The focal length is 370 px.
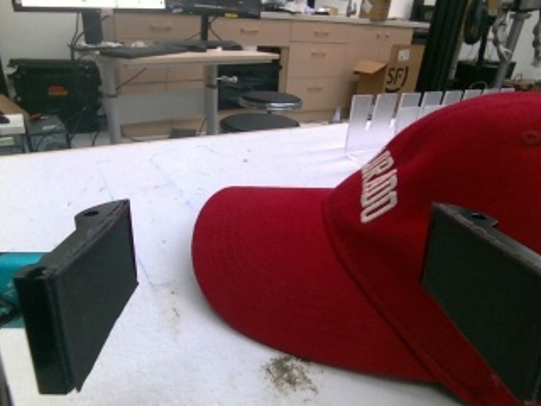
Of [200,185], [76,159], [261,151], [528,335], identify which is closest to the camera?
[528,335]

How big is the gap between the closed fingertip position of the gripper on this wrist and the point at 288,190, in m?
0.119

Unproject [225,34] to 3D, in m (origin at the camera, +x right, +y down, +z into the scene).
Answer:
(-0.308, -1.145, 2.475)

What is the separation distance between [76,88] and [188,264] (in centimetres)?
250.9

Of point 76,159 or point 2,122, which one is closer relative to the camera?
point 76,159

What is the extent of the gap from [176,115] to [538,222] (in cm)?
201.0

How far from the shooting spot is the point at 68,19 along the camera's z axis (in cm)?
252.5

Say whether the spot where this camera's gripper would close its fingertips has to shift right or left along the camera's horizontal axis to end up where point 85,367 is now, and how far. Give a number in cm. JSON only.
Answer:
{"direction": "left", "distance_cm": 3.5}

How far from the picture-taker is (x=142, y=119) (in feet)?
6.207

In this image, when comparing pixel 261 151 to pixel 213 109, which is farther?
pixel 213 109

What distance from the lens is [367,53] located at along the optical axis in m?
3.104

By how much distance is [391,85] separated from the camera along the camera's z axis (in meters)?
2.970

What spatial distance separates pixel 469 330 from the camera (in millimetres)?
86

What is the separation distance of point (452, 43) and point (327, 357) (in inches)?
77.36

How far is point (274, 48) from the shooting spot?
2698 mm

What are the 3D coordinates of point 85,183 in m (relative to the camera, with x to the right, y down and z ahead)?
(-0.165, -0.017, 0.314)

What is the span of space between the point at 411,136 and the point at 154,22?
2501 millimetres

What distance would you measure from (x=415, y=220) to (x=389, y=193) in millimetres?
20

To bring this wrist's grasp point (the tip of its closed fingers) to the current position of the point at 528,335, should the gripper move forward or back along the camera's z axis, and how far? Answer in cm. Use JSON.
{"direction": "back", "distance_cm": 4.5}

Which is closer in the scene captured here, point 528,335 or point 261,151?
point 528,335

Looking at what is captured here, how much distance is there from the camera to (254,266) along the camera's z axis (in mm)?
186

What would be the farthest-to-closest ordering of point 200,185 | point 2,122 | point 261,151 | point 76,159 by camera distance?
point 2,122
point 261,151
point 76,159
point 200,185

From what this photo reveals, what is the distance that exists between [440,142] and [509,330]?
0.118 m

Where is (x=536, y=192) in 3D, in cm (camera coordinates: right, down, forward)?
(9.5, -0.4, 13.8)

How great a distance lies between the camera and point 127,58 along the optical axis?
51.39 inches

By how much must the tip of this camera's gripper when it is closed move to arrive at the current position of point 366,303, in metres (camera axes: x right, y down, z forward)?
(0.042, 0.038, 0.054)

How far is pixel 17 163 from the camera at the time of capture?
1.128 ft
